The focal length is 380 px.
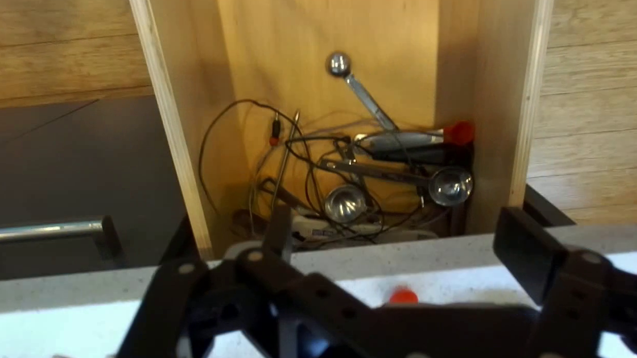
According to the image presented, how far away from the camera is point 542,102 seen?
113.5 cm

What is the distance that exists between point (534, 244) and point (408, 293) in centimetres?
13.0

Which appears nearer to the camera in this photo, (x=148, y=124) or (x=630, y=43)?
(x=148, y=124)

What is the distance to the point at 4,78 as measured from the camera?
104.1 cm

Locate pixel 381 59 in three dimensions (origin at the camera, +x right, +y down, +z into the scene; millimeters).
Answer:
(56, -107, 336)

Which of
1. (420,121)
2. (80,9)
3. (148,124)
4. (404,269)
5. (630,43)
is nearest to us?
(404,269)

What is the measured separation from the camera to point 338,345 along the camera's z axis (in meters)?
0.08

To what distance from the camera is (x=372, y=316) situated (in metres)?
0.08

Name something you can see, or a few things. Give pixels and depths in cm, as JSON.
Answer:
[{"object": "drawer", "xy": [162, 96], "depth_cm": 25.7}]

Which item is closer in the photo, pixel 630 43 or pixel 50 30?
pixel 50 30

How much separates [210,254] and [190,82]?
0.14 m

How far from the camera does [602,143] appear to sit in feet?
3.93

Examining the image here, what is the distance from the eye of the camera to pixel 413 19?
322mm

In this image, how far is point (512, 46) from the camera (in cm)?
27.6

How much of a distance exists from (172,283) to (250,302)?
0.96 inches

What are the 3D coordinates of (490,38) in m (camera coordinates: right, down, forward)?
(0.139, -0.114, 0.305)

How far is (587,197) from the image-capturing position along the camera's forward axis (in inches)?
50.36

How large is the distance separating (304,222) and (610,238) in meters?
0.24
